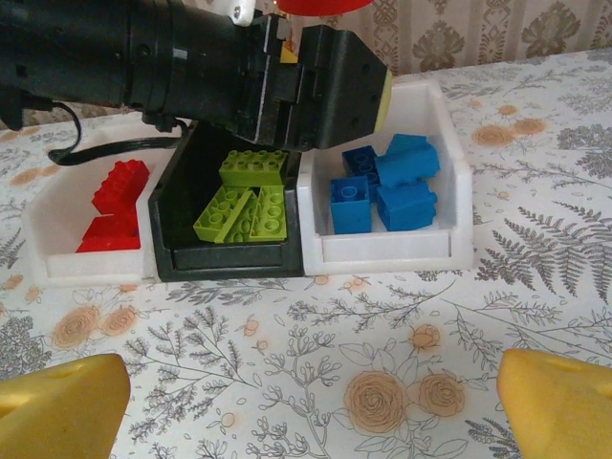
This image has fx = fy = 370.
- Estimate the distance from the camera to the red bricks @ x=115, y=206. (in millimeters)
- Maybe 370 mm.
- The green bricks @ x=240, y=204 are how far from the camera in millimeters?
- I'd say 342 mm.
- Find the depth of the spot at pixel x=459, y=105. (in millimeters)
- About 449 mm from the camera.
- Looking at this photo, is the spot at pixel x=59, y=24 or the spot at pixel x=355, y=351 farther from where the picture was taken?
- The farther one is the spot at pixel x=355, y=351.
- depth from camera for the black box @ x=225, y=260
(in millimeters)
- Looks like 293 mm.
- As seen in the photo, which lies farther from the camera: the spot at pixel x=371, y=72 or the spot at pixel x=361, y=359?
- The spot at pixel x=361, y=359 is further away.
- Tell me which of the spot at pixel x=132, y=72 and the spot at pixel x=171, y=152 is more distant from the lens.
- My answer is the spot at pixel x=171, y=152.
